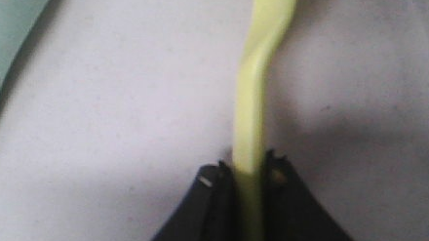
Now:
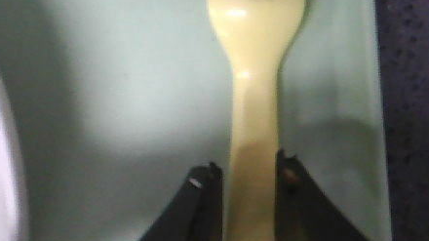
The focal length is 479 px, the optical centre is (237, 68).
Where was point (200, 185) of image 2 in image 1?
on the gripper
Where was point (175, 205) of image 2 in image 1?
on the gripper
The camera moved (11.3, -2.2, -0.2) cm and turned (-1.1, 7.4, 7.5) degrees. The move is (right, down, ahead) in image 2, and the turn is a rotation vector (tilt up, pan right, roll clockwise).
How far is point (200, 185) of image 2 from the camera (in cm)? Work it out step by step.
Same point in image 1: it moves with the camera, so can't triangulate
Estimated depth: about 9.9 cm
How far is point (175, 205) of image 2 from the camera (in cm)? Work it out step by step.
Same point in image 1: it moves with the camera, so can't triangulate
Estimated depth: about 9.2 cm
